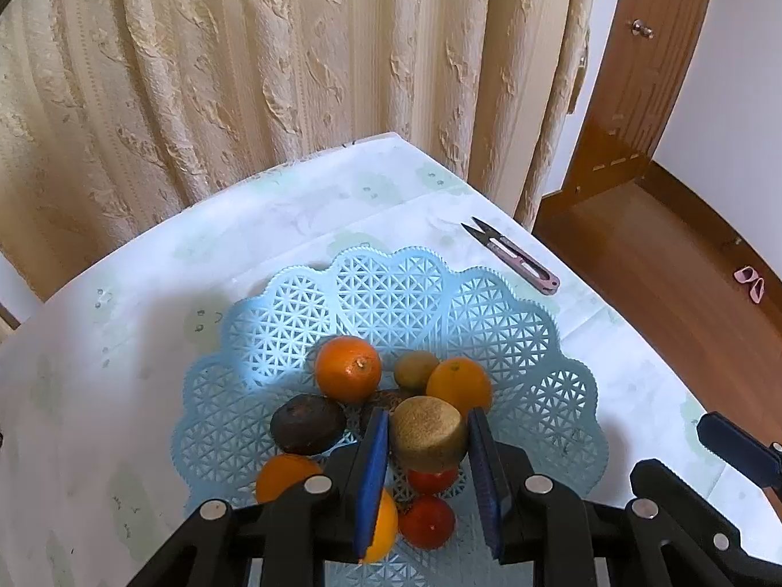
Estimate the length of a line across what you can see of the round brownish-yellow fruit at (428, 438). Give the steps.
Actual size: about 2.6 cm
Opposite edges: (428, 396), (428, 472)
Size in the image = 472 - 396 = 76 px
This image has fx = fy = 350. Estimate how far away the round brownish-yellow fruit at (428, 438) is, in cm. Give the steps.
Distance from the camera = focal length * actual size / size in the image = 350 * 2.6 / 76 = 12.0 cm
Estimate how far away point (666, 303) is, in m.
1.287
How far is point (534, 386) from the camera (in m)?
0.192
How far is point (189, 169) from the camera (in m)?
0.371
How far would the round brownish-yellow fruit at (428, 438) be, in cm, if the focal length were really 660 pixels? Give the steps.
Distance from the camera = focal length * actual size / size in the image = 660 * 2.6 / 76 = 22.6 cm
